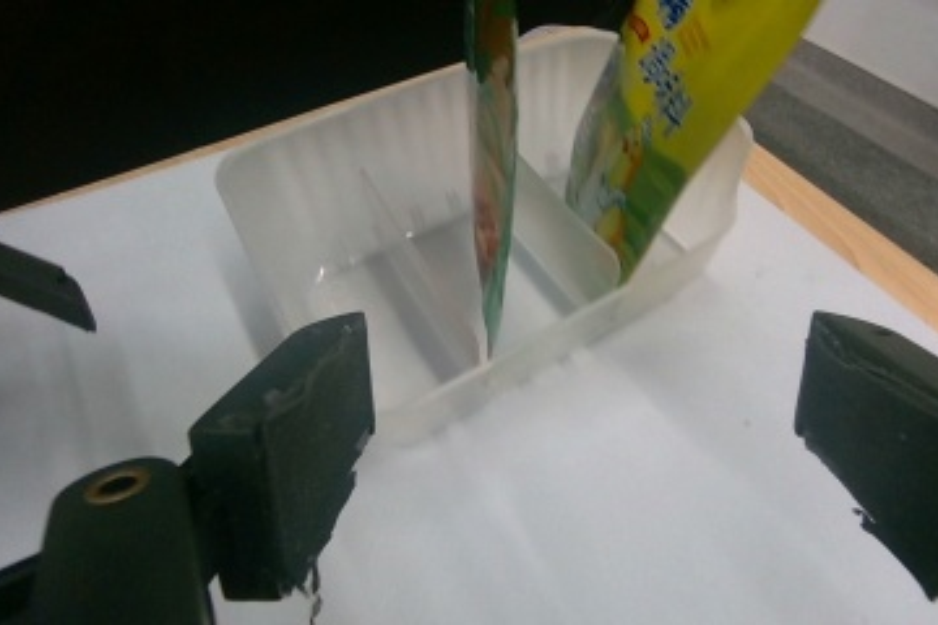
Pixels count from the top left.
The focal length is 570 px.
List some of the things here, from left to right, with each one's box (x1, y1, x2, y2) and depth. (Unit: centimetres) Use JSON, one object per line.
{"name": "white plastic basket", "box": [216, 29, 750, 438], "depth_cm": 32.2}
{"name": "green snack bag", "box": [466, 0, 519, 349], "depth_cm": 18.8}
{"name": "yellow snack bag", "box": [568, 0, 818, 279], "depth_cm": 23.3}

